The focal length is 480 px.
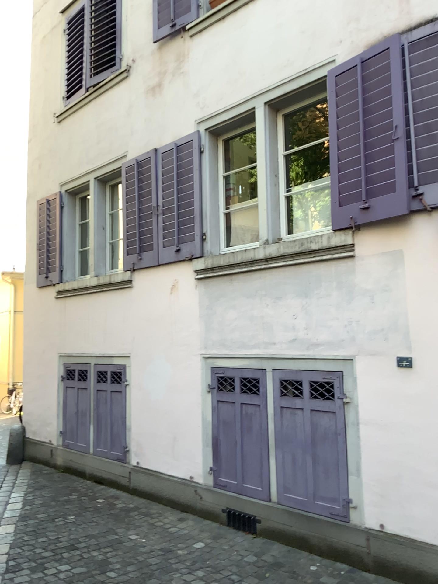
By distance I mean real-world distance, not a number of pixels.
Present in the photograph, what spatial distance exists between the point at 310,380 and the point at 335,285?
832 mm

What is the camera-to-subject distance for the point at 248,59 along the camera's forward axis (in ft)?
15.5

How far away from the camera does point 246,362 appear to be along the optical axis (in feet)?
14.9

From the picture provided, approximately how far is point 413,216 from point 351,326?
3.10ft

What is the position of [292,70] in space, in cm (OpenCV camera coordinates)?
(64, -194, 429)

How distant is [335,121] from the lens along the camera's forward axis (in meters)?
3.94

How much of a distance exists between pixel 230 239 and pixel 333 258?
1189mm

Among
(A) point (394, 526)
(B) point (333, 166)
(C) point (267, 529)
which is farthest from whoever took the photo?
(C) point (267, 529)

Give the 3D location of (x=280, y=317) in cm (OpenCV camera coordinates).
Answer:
(54, 24, 429)

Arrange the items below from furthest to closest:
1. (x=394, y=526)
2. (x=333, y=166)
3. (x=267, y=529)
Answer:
(x=267, y=529), (x=333, y=166), (x=394, y=526)

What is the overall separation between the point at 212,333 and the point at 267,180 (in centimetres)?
157

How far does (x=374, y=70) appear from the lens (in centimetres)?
366

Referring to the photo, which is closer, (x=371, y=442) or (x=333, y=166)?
(x=371, y=442)

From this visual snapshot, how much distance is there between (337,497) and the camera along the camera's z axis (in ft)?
12.6

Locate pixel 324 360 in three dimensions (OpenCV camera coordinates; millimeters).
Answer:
(853, 575, 3973)

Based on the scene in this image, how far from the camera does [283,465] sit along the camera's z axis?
4.21 metres

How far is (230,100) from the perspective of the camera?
4.85m

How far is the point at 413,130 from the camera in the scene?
3496mm

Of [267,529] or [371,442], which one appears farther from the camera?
[267,529]

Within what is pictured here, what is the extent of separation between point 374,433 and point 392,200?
1736 mm

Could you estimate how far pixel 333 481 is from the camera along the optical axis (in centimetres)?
387

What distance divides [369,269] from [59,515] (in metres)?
3.72
